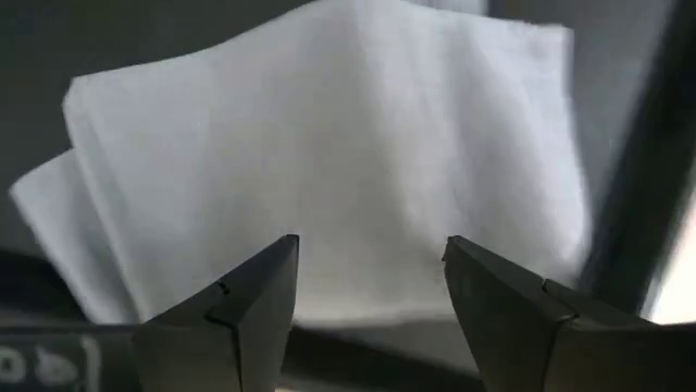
1. Which way should you move, and how far in each direction, so you point directly at the cloth @ (361, 130)? No need to be exact.
0 cm left, 3 cm up
2. Report the depth value at the cloth @ (361, 130). No need to be exact.
15 cm
